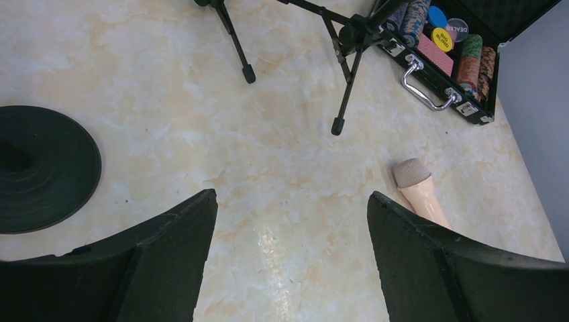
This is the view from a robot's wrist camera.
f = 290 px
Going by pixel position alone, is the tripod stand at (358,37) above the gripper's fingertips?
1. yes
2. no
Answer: 1
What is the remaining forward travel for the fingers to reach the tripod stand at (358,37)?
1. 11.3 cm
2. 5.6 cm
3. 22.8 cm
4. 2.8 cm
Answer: 3
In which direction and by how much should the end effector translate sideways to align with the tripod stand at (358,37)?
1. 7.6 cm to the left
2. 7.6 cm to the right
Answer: 2
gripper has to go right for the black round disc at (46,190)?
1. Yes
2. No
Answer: 2
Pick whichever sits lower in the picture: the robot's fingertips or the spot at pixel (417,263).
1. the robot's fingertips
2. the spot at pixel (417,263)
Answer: 2
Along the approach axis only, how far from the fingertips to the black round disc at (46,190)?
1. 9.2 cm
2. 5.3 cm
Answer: 2
